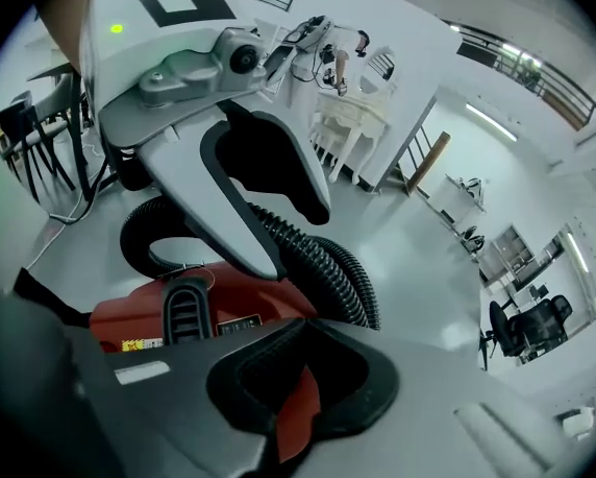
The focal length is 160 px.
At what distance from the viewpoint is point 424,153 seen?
222.3 cm

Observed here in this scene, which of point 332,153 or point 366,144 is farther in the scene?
point 332,153

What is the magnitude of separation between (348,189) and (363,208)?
31.1 cm

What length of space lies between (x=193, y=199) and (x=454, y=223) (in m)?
4.303

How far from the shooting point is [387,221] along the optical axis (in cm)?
139.0

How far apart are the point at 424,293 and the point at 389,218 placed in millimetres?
837

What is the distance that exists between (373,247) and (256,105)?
1.086 m

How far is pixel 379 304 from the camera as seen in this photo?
2.331 ft

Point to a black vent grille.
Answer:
(184, 318)

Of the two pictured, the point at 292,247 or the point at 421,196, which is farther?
the point at 421,196

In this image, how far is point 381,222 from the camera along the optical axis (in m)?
1.333

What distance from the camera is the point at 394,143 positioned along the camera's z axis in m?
1.313

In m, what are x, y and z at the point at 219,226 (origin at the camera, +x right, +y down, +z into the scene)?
(-0.046, -0.007, 0.087)

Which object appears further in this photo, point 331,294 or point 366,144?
point 366,144

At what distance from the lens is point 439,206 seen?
8.909 feet

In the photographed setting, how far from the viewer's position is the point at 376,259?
0.947 metres

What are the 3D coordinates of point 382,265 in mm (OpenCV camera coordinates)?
(543, 172, 925)

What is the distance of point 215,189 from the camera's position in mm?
84
